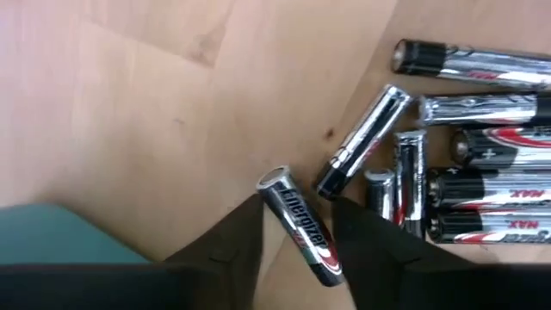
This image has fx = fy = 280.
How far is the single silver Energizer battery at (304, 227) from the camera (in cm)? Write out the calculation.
True span ≈ 1.1 cm
Edge pixels: (291, 236), (318, 219)
Span in pixels = sqrt((318 - 291)^2 + (236 - 219)^2) = 32 px
Distance = focal length * true span / span in pixels = 280 * 1.1 / 32 = 9.6 cm
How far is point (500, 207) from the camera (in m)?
0.090
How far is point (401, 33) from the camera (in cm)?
8.3
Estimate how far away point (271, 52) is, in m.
0.089
